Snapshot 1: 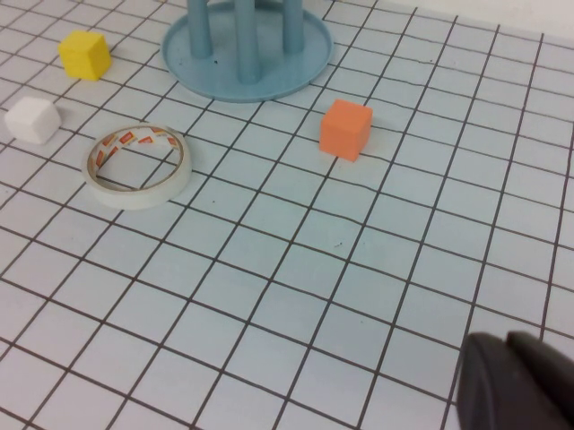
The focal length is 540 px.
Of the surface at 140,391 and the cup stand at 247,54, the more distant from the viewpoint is the cup stand at 247,54.
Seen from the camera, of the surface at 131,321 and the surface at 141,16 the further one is the surface at 141,16.
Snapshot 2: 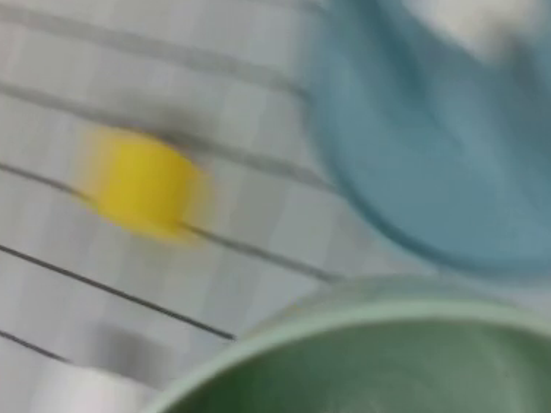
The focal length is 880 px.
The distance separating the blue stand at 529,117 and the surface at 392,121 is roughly 5.9 cm.
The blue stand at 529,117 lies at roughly 36.5 cm from the camera.
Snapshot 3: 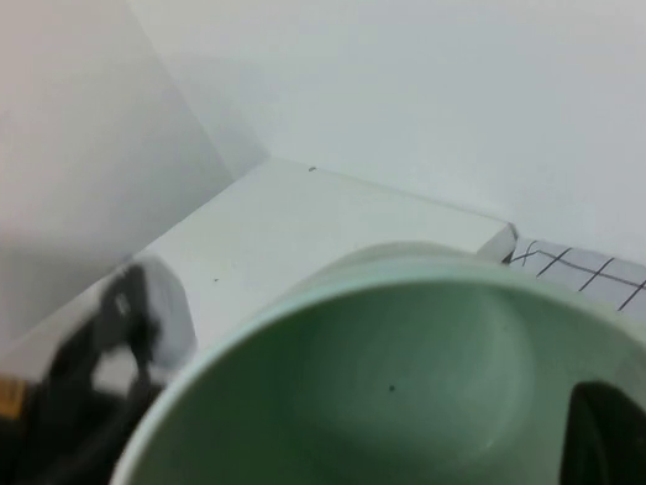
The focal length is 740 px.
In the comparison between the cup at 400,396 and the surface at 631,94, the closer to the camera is the cup at 400,396.
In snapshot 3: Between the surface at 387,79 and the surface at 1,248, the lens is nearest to the surface at 387,79.
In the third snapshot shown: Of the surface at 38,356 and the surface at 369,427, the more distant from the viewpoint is the surface at 38,356.
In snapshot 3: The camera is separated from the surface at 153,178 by 127.0 cm.
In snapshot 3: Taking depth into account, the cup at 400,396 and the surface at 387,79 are 62.7 cm apart.
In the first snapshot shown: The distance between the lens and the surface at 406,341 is 37.8 cm.
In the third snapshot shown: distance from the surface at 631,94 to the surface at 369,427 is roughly 44.7 cm
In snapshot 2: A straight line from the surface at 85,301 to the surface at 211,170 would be 9.1 cm long.
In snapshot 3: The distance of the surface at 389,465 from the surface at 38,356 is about 98.3 cm.
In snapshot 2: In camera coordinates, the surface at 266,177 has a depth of 41.7 cm.
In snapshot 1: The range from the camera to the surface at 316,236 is 43.8 cm.
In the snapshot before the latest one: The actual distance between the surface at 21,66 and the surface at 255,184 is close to 16.6 cm.
